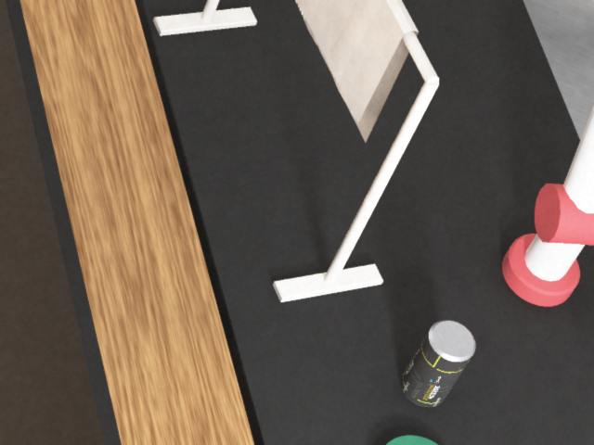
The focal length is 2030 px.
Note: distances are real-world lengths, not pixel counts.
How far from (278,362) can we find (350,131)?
1.480 feet

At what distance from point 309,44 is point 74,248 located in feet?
2.433

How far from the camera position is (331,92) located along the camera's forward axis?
306.7 centimetres

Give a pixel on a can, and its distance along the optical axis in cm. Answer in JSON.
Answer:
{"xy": [438, 363], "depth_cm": 268.1}

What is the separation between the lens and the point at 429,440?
2698 millimetres

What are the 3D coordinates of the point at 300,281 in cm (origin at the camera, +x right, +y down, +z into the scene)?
(0.4, 8.2, 281.4)

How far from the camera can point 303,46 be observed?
10.197ft

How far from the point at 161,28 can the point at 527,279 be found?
0.659m

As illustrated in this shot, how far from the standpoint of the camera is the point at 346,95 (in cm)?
268.0

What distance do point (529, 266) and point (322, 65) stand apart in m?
0.459

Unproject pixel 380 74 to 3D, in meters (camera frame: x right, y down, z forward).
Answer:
(0.107, -0.189, 2.594)

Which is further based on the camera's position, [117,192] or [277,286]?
[117,192]

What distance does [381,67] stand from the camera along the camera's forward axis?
8.497ft

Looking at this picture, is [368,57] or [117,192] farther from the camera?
[117,192]

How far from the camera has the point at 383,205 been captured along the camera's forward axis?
2.960m

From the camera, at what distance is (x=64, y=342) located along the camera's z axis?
8.189 feet

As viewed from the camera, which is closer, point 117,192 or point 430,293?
point 430,293

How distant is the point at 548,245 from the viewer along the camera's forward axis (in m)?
2.868
